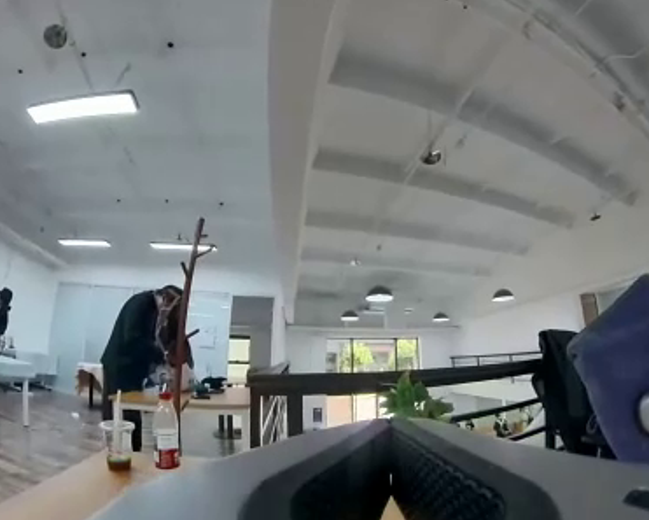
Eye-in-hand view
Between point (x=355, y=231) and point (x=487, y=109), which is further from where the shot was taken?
point (x=355, y=231)
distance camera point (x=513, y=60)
about 1.80 m
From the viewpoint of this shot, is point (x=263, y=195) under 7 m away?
yes
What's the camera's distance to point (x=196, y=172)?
about 3.86 m
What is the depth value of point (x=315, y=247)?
about 5.67 m
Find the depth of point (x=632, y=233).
about 3.01 m
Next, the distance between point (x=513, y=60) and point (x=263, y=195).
about 3.79 m
